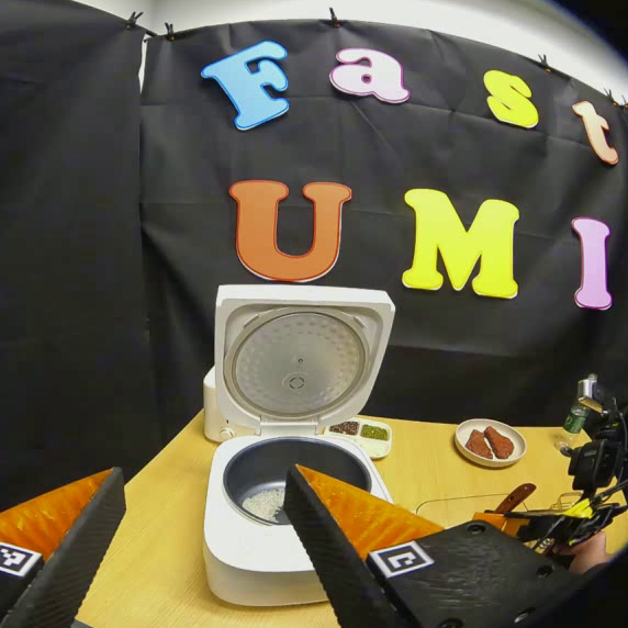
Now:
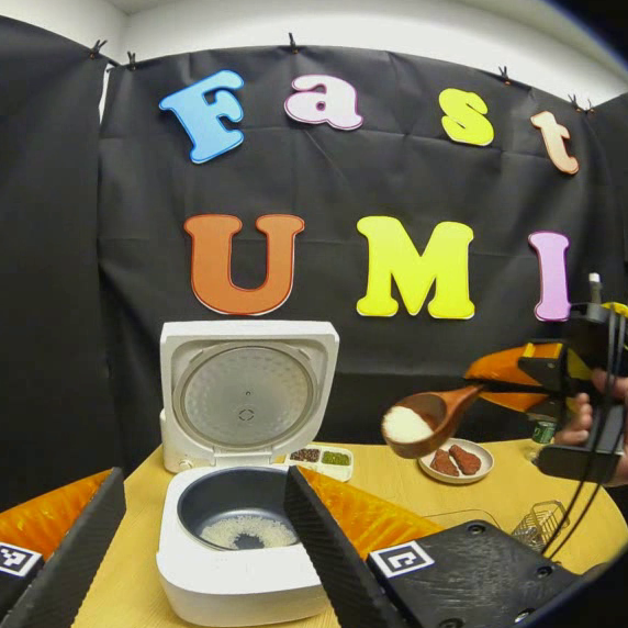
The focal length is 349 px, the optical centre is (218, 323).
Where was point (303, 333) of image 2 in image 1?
[359, 300]
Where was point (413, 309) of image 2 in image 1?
[457, 284]
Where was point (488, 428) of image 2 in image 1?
[525, 410]
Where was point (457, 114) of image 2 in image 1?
[502, 95]
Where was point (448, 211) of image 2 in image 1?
[494, 189]
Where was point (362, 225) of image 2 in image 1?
[410, 197]
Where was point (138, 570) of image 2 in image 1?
[178, 542]
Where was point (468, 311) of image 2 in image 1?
[511, 290]
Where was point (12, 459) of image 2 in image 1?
[49, 425]
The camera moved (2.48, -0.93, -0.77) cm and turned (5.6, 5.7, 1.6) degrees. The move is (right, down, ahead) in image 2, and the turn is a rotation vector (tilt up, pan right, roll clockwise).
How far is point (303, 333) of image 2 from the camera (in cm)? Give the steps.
In image 1: (359, 300)
Lens distortion: too large to triangulate
Estimated depth ≈ 41.7 cm
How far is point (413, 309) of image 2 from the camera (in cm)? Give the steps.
In image 1: (457, 284)
Lens distortion: too large to triangulate
Estimated depth ≈ 80.3 cm
